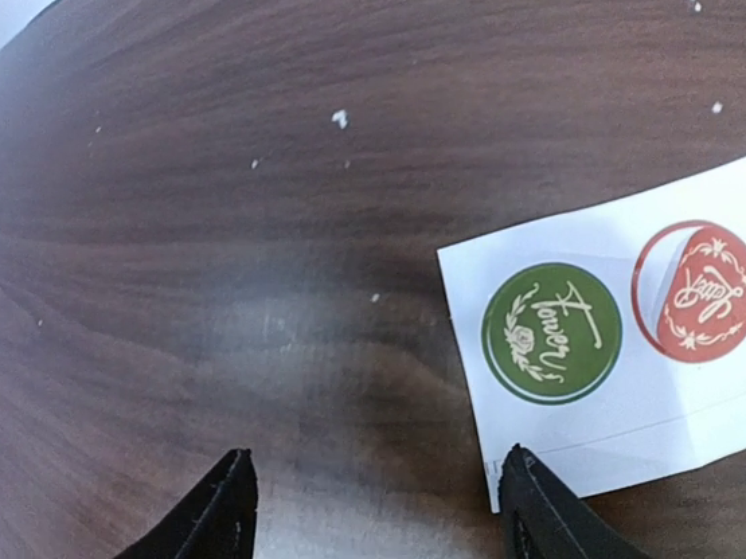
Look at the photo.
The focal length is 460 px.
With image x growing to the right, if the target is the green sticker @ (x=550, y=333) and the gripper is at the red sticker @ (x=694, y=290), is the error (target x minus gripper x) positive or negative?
negative

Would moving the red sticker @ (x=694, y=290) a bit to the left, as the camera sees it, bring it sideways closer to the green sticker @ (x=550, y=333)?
yes

